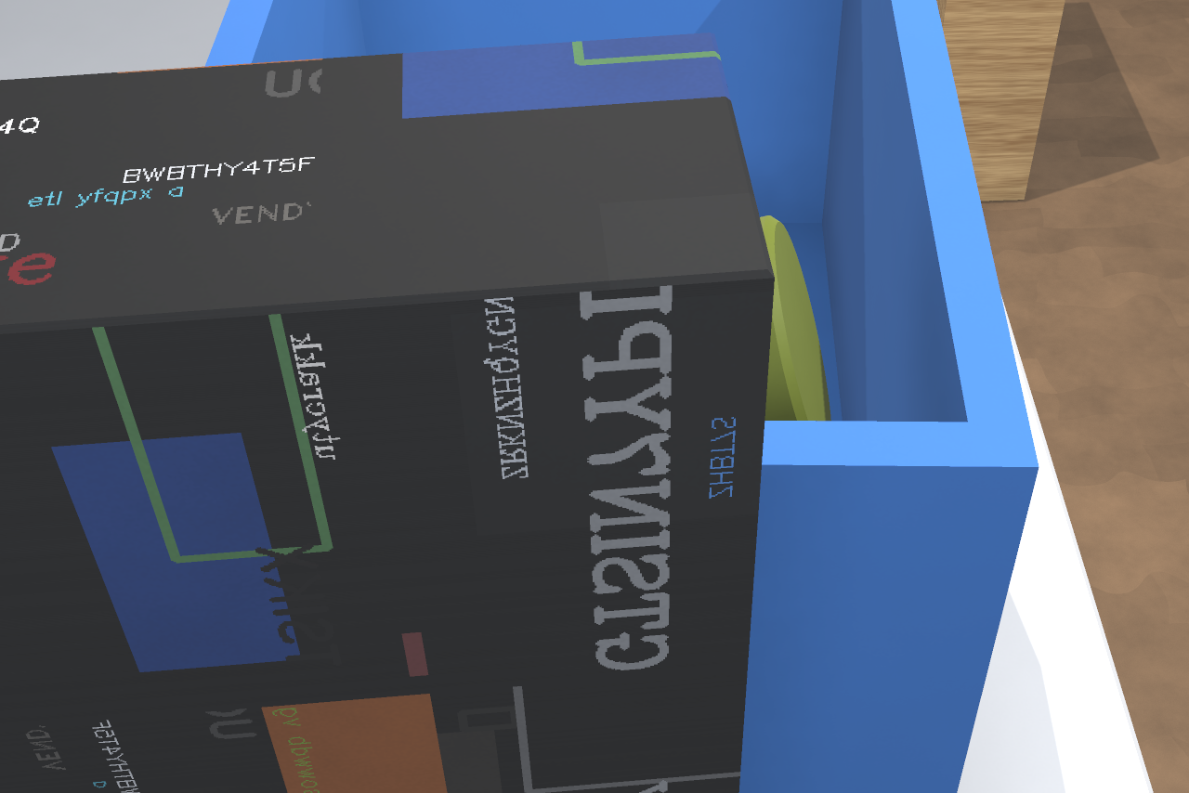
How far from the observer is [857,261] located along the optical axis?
20.29 inches

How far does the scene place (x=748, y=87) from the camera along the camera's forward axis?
0.593 metres

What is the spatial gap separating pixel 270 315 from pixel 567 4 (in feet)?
1.320

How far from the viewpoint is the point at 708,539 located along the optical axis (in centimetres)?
22.9

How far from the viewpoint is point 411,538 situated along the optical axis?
0.732 feet

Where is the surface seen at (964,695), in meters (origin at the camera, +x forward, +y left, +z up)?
(0.371, -0.087, -0.071)

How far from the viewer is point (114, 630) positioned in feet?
0.763

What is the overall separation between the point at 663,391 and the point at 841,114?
0.384 meters

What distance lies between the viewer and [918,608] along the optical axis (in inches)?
13.73

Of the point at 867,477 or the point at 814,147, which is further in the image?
the point at 814,147

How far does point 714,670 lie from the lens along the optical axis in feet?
0.825

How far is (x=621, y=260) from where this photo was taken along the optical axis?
19.6cm

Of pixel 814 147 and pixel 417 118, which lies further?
pixel 814 147

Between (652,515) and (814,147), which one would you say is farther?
(814,147)

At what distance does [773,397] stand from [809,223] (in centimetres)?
30.6

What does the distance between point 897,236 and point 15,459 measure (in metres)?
0.275

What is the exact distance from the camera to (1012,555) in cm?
33.5

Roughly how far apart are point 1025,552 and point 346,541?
0.345 m

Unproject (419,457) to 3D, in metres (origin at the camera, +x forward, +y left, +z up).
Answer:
(0.212, 0.023, -0.008)

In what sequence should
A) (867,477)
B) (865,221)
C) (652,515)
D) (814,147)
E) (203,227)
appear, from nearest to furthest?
(203,227)
(652,515)
(867,477)
(865,221)
(814,147)

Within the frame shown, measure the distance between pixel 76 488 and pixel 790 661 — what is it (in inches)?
7.79

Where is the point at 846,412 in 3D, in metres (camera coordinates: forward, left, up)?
(0.544, -0.087, -0.006)

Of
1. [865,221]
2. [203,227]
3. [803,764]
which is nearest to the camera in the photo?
[203,227]
